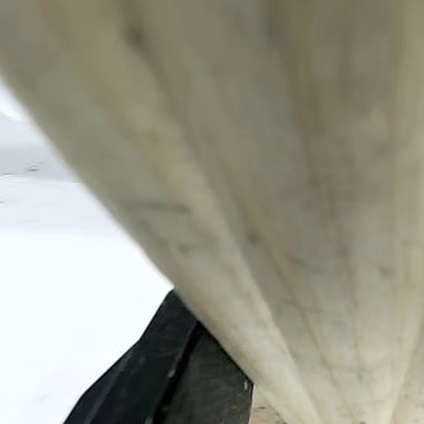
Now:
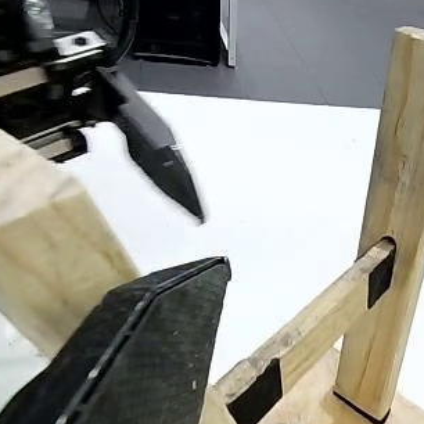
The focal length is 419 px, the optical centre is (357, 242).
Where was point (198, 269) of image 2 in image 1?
on the gripper
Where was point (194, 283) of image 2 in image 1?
on the gripper
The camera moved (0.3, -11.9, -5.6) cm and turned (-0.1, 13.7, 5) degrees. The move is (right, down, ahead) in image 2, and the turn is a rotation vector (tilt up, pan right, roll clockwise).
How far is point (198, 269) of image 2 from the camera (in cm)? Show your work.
Same point in image 1: it moves with the camera, so can't triangulate
Estimated depth ~ 9.0 cm
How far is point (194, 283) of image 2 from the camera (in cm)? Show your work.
Same point in image 1: it moves with the camera, so can't triangulate
Estimated depth ~ 8.6 cm
